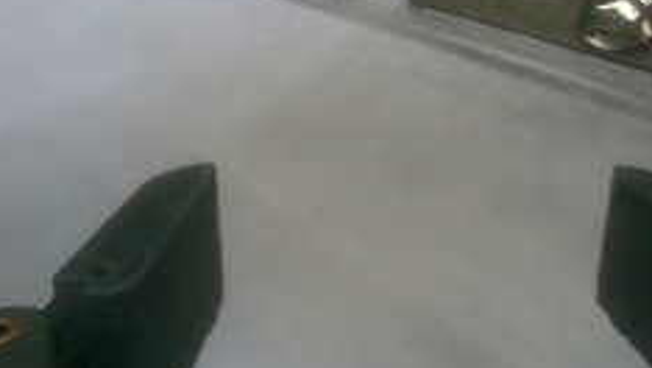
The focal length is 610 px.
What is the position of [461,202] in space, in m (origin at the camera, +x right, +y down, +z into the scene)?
(0.050, 0.007, 0.221)

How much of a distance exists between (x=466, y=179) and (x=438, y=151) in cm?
1.9

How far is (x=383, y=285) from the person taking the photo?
0.21m

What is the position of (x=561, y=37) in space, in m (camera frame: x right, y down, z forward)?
(0.103, -0.064, 0.257)

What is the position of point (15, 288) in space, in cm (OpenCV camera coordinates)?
(-12.5, 4.2, 25.1)

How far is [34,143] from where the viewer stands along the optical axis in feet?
1.04

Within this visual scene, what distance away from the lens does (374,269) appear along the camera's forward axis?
0.21 m

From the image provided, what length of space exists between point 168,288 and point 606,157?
186 millimetres

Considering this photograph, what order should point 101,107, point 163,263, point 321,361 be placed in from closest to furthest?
1. point 163,263
2. point 321,361
3. point 101,107

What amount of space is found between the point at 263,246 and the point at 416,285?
0.202 feet

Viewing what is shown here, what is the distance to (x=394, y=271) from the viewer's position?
0.685 ft

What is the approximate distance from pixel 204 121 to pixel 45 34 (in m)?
0.18

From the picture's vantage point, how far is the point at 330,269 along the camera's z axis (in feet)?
0.71

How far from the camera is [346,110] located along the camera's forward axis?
0.27 metres

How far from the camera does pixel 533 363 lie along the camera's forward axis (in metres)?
0.17

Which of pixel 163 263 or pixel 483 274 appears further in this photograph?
pixel 483 274

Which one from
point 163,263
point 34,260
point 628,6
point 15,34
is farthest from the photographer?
point 15,34

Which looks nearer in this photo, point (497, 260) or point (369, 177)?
point (497, 260)

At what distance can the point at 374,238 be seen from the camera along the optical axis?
220 millimetres

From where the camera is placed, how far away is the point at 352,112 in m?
0.27

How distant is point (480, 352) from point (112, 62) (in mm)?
271

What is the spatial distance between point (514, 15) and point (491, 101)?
0.05 metres

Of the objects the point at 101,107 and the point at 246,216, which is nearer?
the point at 246,216
